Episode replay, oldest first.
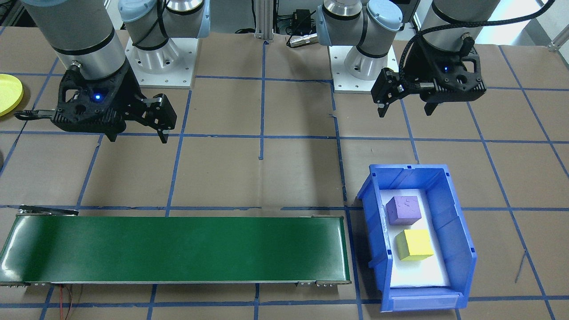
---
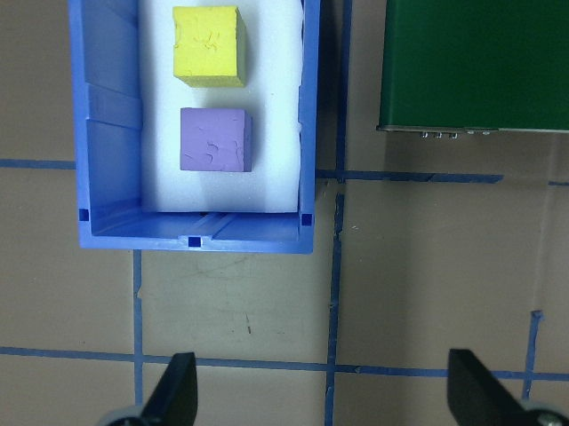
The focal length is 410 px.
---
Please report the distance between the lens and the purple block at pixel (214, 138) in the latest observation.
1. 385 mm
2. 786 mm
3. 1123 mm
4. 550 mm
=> 1
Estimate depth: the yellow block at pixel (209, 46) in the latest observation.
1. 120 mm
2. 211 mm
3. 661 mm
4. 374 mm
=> 4
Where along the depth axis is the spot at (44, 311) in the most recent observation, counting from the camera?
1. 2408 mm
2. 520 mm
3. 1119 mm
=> 2
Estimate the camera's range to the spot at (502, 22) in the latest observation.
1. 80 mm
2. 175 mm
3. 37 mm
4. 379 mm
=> 4
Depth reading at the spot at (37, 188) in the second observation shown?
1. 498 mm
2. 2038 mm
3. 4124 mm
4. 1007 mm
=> 1
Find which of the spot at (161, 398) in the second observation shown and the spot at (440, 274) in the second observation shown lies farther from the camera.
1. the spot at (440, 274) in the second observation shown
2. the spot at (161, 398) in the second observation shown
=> 1
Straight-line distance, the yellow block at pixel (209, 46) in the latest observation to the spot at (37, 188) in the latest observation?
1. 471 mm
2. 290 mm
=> 2
